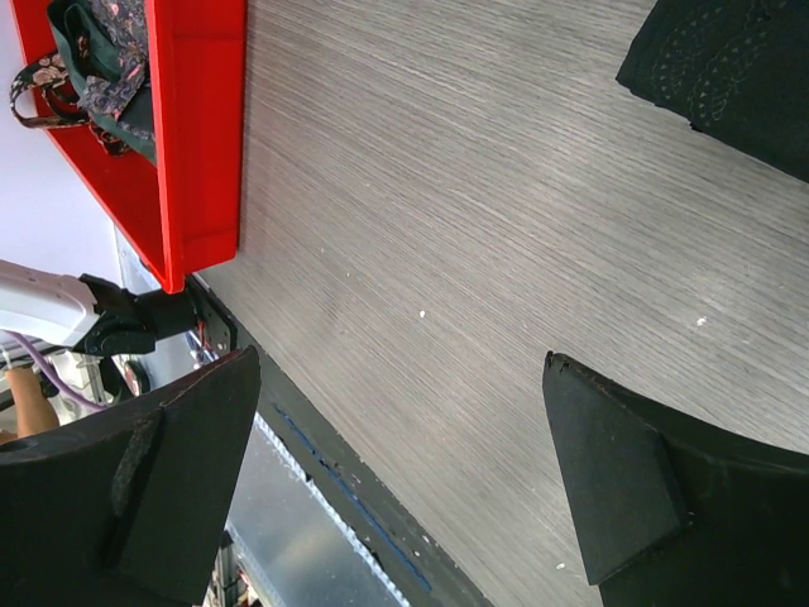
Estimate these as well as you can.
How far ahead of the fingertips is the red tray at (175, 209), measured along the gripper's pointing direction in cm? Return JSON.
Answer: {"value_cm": 24.7}
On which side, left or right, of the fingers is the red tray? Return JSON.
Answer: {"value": "left"}
